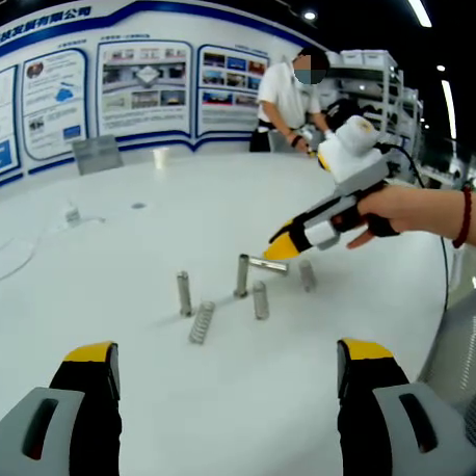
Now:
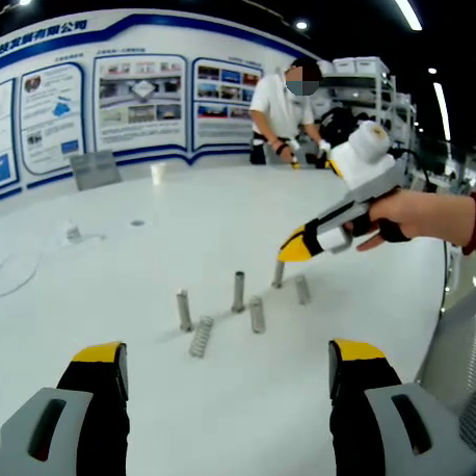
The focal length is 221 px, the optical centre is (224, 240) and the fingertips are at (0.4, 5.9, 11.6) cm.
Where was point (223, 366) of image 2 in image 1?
[225, 353]
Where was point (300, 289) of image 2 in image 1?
[305, 275]
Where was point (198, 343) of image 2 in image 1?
[198, 329]
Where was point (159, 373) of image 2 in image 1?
[157, 360]
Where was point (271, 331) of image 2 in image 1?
[275, 318]
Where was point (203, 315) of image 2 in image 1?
[204, 299]
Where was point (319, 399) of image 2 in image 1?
[323, 391]
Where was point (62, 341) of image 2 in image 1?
[59, 327]
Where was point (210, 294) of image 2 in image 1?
[212, 277]
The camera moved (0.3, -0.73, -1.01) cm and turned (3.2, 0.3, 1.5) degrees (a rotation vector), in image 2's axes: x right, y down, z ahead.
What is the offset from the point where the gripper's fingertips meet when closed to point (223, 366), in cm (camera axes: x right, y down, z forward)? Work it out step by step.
In image 1: (225, 353)
Lens distortion: too large to triangulate
Estimated depth ≈ 20.3 cm
Right of the camera ≈ 0.0 cm
Down from the camera ≈ 13.1 cm
From the fingertips = (right, down, depth) − fingertips = (0.0, 13.1, 20.3) − (0.4, 5.9, 11.6) = (-0.4, 7.2, 8.7) cm
If I closed now, would that point be between the fingertips? no
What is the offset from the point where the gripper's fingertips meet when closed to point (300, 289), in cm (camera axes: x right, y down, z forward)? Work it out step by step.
In image 1: (305, 275)
Lens distortion: small
Without the rotation = (305, 275) rotated by (-3.2, -0.3, -1.5) degrees = (306, 286)
Shift in x = 306 − 300 = 6 px, too small to triangulate
Estimated depth ≈ 30.0 cm
Right of the camera ≈ 11.1 cm
Down from the camera ≈ 7.1 cm
From the fingertips = (right, down, depth) − fingertips = (11.1, 7.1, 30.0) − (0.4, 5.9, 11.6) = (10.7, 1.2, 18.4) cm
If I closed now, would that point be between the fingertips? no
